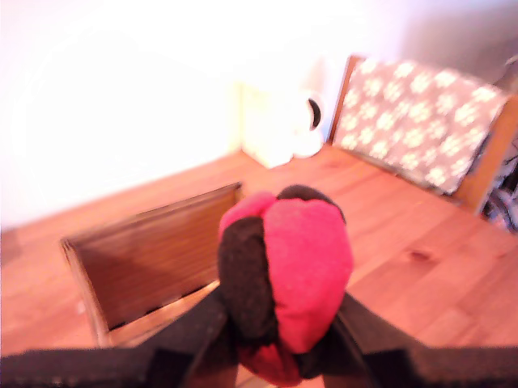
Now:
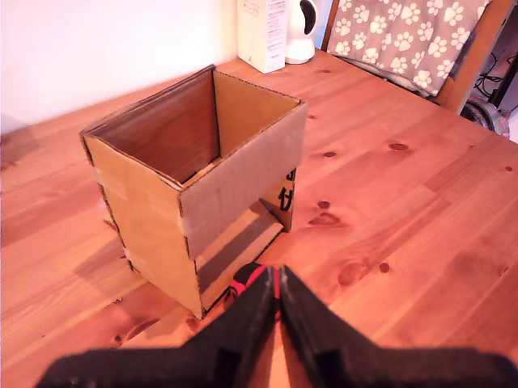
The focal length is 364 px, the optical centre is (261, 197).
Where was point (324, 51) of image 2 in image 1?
[330, 144]
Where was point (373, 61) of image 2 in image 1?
[381, 157]
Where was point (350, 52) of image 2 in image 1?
[356, 146]
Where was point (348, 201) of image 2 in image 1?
hidden
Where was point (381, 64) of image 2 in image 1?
[390, 159]
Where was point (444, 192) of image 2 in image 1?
[481, 317]
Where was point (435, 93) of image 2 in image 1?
[449, 192]
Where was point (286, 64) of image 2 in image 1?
[292, 158]
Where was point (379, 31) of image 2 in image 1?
[386, 128]
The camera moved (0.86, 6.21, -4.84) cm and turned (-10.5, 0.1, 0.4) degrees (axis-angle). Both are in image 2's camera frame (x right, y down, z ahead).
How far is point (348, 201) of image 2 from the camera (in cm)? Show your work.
In image 1: hidden, so can't triangulate
Depth ≈ 46.9 cm
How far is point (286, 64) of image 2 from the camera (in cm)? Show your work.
In image 1: (292, 158)
Lens distortion: small
With the camera's turn undone = (292, 158) rotated by (10.5, -0.1, -0.4) degrees = (292, 88)
Parallax in y = 88 − 64 = 24 px
Pixels from centre = 88 − 197 = -109 px
Depth = (focal length × move down − pixels from centre × move ahead) / parallax = (364 × 6.21 − (-109) × (-4.84)) / 24 = (2260.44 − 527.56) / 24 = 1732.88 / 24 = 72.2 cm
